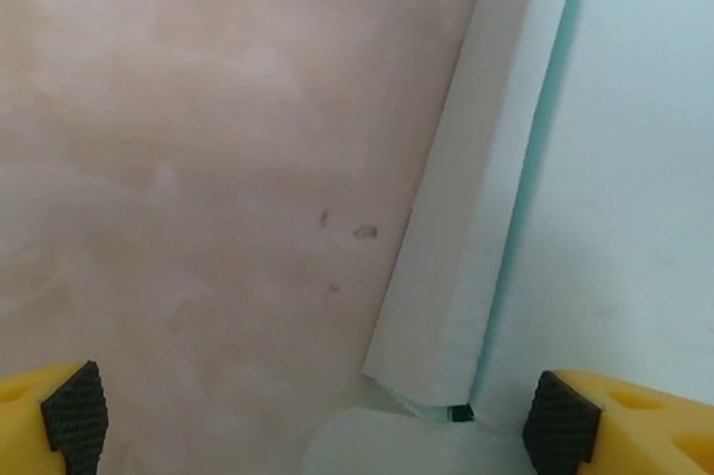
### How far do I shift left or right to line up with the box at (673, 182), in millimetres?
63 millimetres to the right

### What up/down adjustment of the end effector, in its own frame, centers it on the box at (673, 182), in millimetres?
22 millimetres up

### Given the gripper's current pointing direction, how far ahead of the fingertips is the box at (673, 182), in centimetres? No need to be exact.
about 3 centimetres

